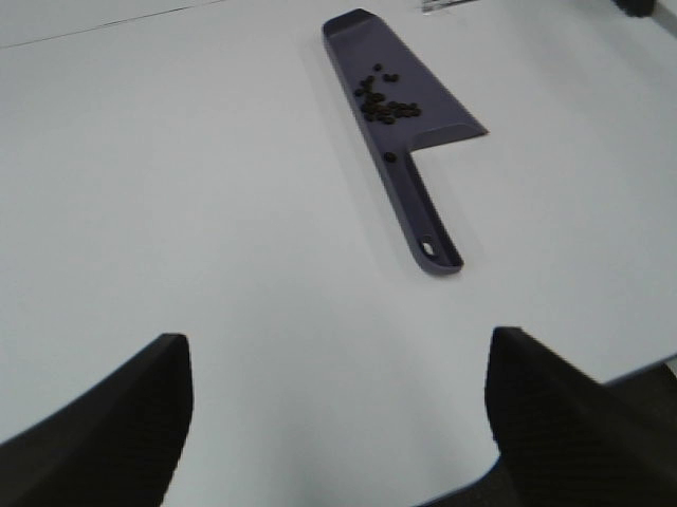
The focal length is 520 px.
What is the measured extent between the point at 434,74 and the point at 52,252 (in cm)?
39.6

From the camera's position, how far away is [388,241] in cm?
42.8

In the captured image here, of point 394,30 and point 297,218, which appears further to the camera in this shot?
point 394,30

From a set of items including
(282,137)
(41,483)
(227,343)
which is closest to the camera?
(41,483)

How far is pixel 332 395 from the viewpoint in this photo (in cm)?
35.7

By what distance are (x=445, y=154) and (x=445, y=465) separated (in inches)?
10.56

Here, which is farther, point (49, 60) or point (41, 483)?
point (49, 60)

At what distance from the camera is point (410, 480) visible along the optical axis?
32.5cm

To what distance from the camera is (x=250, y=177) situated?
1.545ft

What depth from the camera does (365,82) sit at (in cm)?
53.2

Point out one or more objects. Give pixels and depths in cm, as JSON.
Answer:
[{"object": "dustpan", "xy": [407, 105], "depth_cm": 51.7}]

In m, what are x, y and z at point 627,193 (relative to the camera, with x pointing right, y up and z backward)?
(0.251, 0.032, -0.453)

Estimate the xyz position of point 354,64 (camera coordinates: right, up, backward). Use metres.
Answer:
(0.019, 0.175, -0.552)

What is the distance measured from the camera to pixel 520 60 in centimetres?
55.6

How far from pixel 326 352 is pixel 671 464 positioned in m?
0.316

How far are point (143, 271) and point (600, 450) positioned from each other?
0.393 metres

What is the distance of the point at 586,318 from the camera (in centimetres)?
38.6

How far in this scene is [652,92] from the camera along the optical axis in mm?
526
